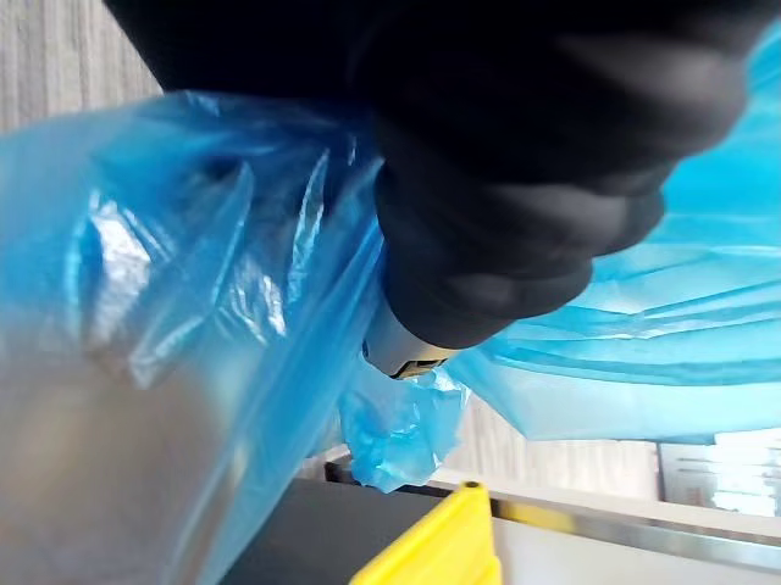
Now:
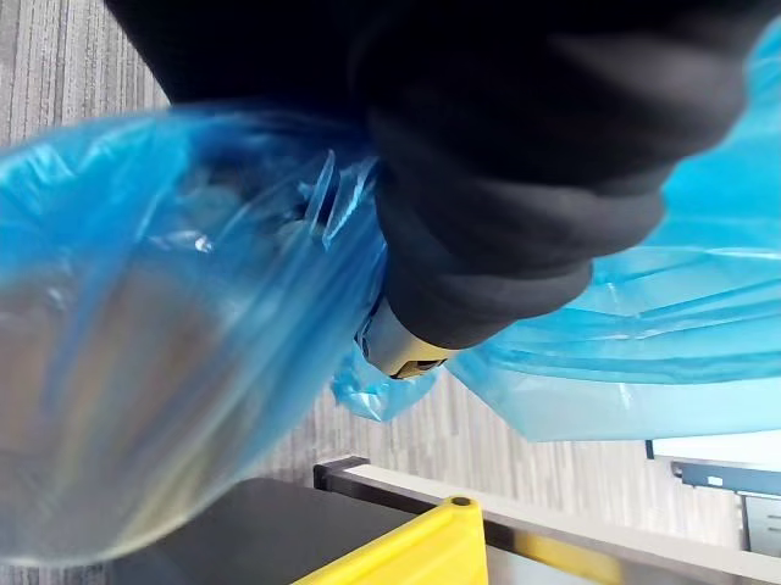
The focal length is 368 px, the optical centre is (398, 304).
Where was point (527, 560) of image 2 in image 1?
[512, 521]
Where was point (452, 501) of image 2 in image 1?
[465, 486]
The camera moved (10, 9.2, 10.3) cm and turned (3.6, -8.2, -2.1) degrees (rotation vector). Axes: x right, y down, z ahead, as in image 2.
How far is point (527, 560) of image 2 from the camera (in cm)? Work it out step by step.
Same point in image 1: (512, 521)
Lens distortion: small
Corrected for the turn = (512, 521) rotated by (-3.6, 8.2, 2.1) degrees = (570, 573)
Shift in x = 570 - 527 = 43 px
Pixels from centre = 570 - 398 = 172 px
Depth = (focal length * move right - pixels from centre * move ahead) / shift = (368 * 10 - 172 * 10.3) / 43 = (3680 - 1771.6) / 43 = 1908.4 / 43 = 44.4 cm
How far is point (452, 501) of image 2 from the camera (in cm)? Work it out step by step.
Same point in image 1: (465, 486)
Lens distortion: small
Corrected for the turn = (465, 486) rotated by (-3.6, 8.2, 2.1) degrees = (517, 527)
Shift in x = 517 - 452 = 65 px
Pixels from centre = 517 - 398 = 119 px
Depth = (focal length * move right - pixels from centre * move ahead) / shift = (368 * 10 - 119 * 10.3) / 65 = (3680 - 1225.7) / 65 = 2454.3 / 65 = 37.8 cm
